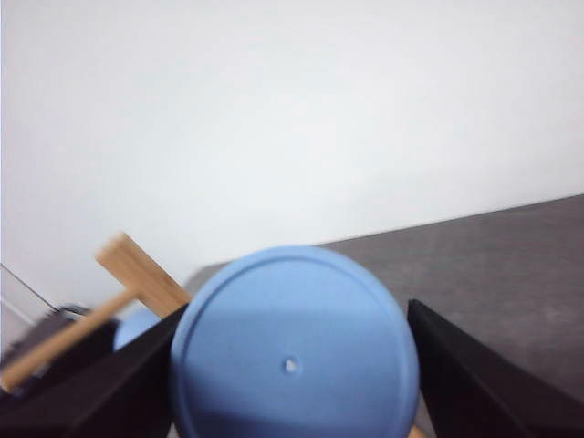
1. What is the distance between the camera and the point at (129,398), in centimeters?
Roughly 8.3 cm.
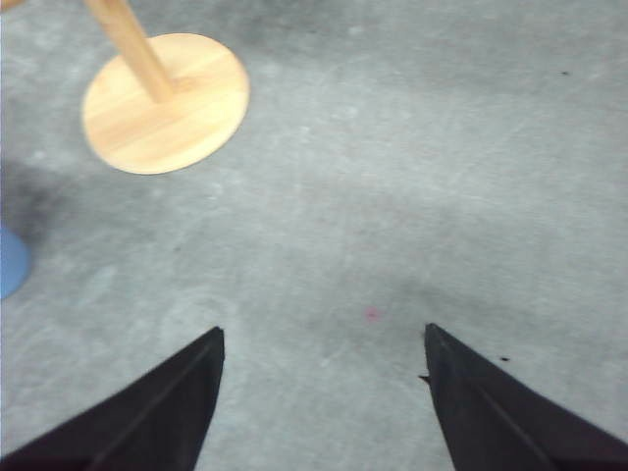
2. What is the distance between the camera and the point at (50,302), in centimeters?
Roughly 33.7 cm.
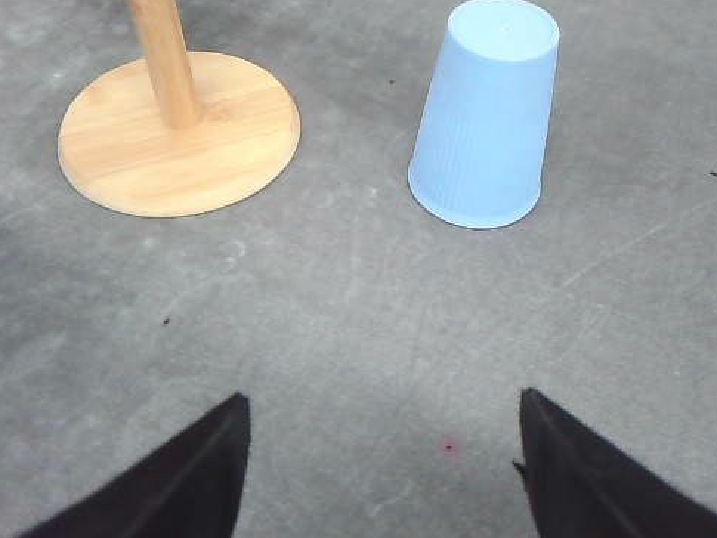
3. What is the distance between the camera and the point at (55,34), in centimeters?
Roughly 51.0 cm.
